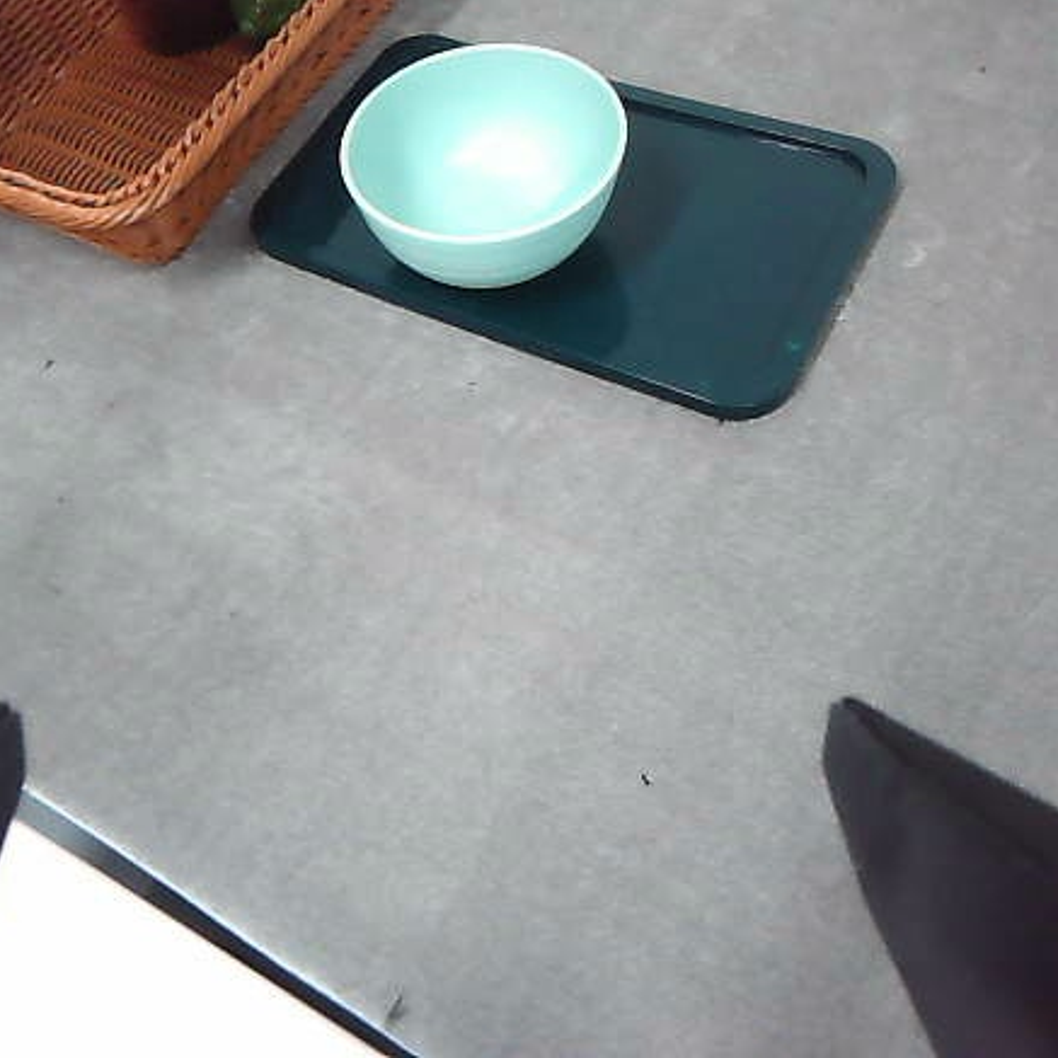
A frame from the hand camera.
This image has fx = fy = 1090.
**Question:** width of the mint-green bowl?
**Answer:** 4.7 inches

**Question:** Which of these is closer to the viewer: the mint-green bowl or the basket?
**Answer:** the mint-green bowl

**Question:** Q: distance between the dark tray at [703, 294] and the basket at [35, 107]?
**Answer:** 14.6 inches

